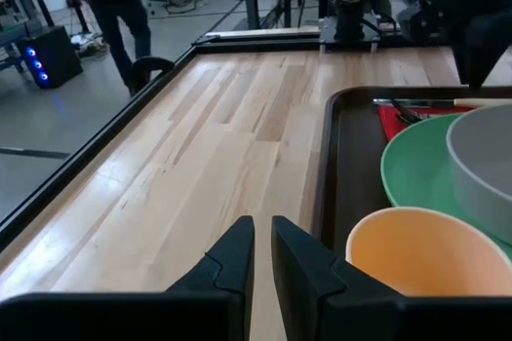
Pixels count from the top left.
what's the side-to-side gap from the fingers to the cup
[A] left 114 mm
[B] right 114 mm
B
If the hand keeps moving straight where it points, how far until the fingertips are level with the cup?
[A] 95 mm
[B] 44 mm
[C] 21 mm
A
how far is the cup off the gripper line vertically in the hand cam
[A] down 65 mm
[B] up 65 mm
A
